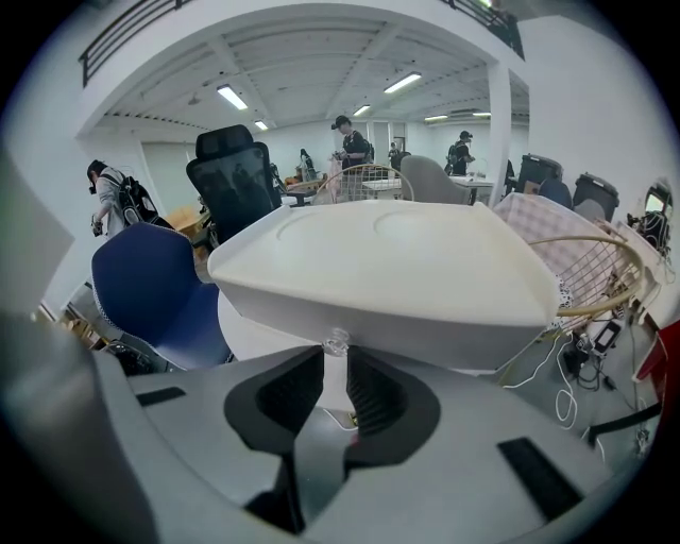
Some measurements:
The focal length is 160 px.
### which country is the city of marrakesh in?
marrakesh is in morocco.

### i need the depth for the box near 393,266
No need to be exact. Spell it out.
Ten centimetres

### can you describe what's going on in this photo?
it's a fisheye view of a bright white room with a black gripper in front of a pale drawer-like unit. there are chairs and wire baskets around it, and a few people wearing dark caps are standing further back. some cables are lying on the floor to the right.

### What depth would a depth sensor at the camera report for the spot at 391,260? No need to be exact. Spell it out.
Ten centimetres

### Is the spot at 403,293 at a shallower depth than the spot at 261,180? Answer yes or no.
Yes

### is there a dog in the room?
no, there's no dog in view.

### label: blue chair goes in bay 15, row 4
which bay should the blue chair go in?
the blue chair should go in bay 15.

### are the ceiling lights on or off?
the ceiling lights are on.

